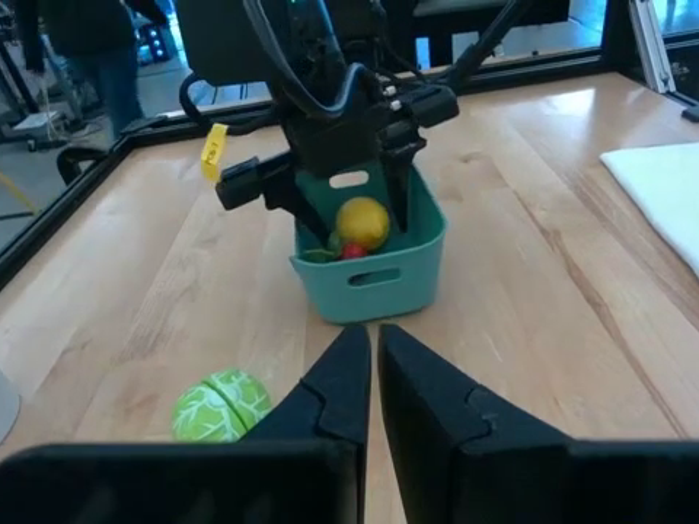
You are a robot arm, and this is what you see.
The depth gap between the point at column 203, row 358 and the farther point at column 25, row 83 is 376.0 cm.
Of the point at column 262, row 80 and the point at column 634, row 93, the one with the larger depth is the point at column 634, row 93.
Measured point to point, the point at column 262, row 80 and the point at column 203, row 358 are 18.6 cm apart.
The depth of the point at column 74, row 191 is 58.5 cm.
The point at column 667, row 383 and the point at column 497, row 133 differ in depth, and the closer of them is the point at column 667, row 383.
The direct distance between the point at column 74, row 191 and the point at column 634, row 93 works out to 71.8 cm.
